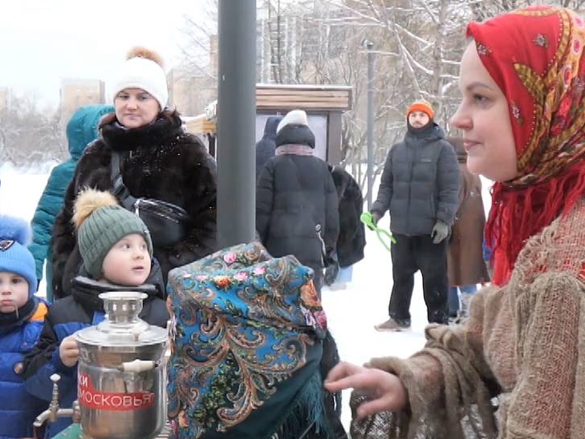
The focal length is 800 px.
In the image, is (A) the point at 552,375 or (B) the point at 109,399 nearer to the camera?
(A) the point at 552,375

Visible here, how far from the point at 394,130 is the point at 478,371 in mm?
26746

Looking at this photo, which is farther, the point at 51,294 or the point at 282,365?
the point at 51,294

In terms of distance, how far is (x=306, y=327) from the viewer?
1.56 m

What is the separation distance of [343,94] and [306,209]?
4478 mm

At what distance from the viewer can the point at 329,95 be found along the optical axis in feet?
37.2

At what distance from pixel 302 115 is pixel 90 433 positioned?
627 cm

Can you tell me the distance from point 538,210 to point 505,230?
0.12m

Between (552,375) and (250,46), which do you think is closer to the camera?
(552,375)

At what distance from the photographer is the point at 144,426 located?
5.54ft

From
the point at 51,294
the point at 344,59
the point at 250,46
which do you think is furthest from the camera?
the point at 344,59

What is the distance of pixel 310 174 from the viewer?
742cm

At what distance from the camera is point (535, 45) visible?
141 cm

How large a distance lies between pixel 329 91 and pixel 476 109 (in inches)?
396

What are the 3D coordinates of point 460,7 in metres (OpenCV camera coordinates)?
(3.87, -4.98, 19.21)

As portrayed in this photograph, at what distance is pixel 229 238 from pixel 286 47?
2450 cm

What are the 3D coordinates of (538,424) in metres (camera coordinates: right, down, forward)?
(0.35, 0.30, 1.21)

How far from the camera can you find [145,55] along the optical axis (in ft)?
13.7

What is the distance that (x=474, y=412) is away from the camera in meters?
1.72

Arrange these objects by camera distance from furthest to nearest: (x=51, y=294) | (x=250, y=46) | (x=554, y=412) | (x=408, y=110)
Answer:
1. (x=408, y=110)
2. (x=51, y=294)
3. (x=250, y=46)
4. (x=554, y=412)

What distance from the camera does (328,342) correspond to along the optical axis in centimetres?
190

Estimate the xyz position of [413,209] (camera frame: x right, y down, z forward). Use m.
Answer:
(1.11, -0.10, 7.67)

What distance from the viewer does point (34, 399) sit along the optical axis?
3073 mm
